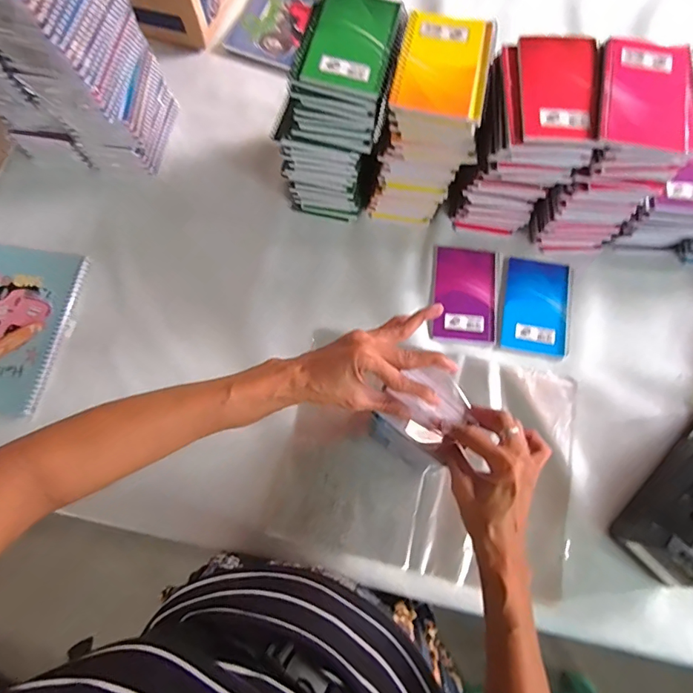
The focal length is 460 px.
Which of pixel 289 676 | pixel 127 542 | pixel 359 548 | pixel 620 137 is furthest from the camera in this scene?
pixel 127 542

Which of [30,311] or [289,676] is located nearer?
[289,676]

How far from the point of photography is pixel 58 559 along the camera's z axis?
4.326 feet

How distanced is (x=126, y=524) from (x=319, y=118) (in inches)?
19.91

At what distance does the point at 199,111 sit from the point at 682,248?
0.731m

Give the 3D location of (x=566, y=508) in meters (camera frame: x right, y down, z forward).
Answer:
(0.257, 0.188, 0.536)

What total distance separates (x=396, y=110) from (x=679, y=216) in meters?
0.369

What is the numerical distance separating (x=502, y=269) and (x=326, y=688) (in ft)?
1.648

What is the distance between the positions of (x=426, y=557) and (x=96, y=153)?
0.685 metres

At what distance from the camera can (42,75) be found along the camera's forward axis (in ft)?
1.718

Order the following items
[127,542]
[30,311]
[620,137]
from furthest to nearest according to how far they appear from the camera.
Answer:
[127,542] > [30,311] > [620,137]

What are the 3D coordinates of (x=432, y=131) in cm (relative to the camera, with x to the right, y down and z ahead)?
(9.1, -22.7, 47.5)

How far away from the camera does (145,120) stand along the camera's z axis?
636mm

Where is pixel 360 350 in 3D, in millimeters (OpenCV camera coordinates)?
(13, 3, 397)

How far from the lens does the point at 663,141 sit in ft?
1.398

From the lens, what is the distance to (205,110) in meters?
0.712

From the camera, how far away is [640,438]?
55.6 cm

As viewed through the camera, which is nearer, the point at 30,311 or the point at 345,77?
the point at 345,77

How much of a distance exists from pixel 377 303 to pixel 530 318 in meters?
0.203

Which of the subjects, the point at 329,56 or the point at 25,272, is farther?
the point at 25,272

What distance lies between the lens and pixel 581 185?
507 millimetres

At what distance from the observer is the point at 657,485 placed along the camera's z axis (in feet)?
1.678

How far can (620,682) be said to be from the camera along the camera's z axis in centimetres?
128.2
